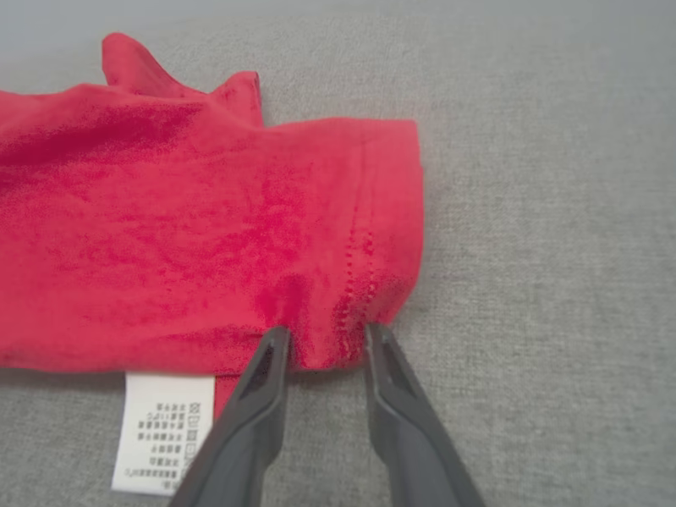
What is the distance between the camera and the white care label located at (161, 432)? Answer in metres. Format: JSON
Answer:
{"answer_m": 0.096}
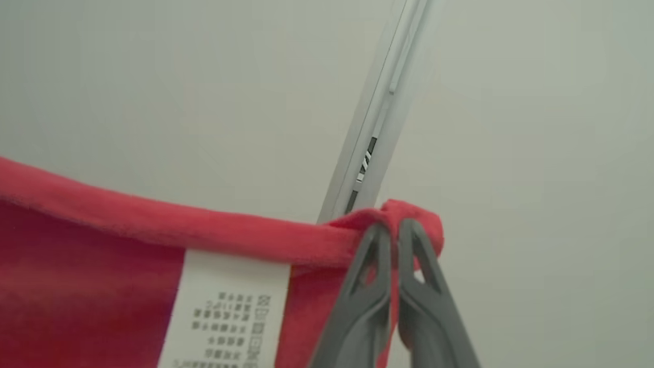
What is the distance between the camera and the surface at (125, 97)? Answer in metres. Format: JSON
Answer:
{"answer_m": 0.732}
